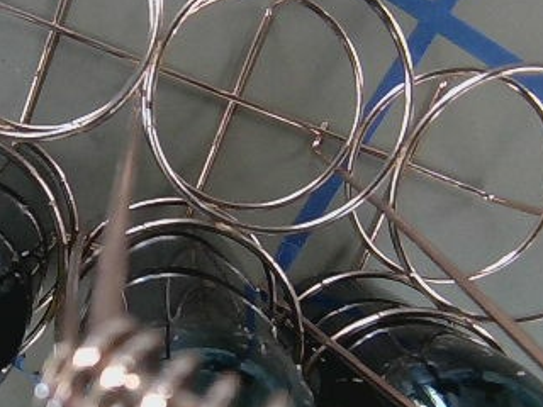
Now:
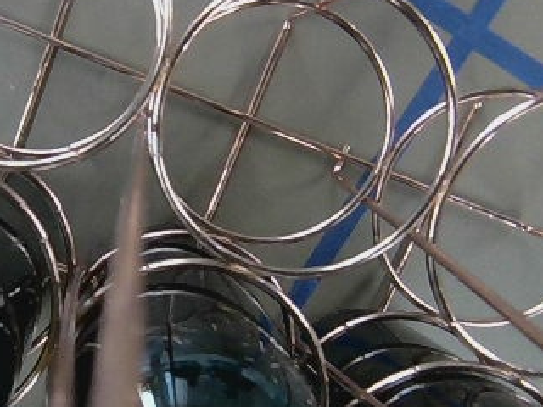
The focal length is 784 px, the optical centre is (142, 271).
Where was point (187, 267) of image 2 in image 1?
[177, 225]
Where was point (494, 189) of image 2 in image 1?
[459, 161]
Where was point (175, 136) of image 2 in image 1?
[167, 115]
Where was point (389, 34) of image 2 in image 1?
[360, 20]
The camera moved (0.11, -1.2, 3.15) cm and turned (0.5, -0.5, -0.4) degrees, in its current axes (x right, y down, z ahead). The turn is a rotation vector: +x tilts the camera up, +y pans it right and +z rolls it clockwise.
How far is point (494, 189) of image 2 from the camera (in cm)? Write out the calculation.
In image 1: (459, 161)
Lens distortion: small
Corrected for the turn = (459, 161) rotated by (-0.5, 0.5, 0.4) degrees = (467, 170)
Shift in x = 467 - 494 = -27 px
Pixels from centre = 467 - 142 = 325 px
Depth = (focal length × move right - pixels from centre × move ahead) / shift = (784 × 0.11 - 325 × 3.15) / (-27) = (86.24 - 1023.75) / (-27) = -937.51 / (-27) = 34.7 cm
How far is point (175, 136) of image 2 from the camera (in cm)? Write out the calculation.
In image 1: (167, 115)
Lens distortion: small
Corrected for the turn = (167, 115) rotated by (-0.5, 0.5, 0.4) degrees = (175, 122)
Shift in y = 122 - 136 = -14 px
Pixels from centre = 122 - 271 = -149 px
Depth = (focal length × move down - pixels from centre × move ahead) / shift = (784 × (-1.2) - (-149) × 3.15) / (-14) = (-940.8 - (-469.35)) / (-14) = -471.45 / (-14) = 33.7 cm
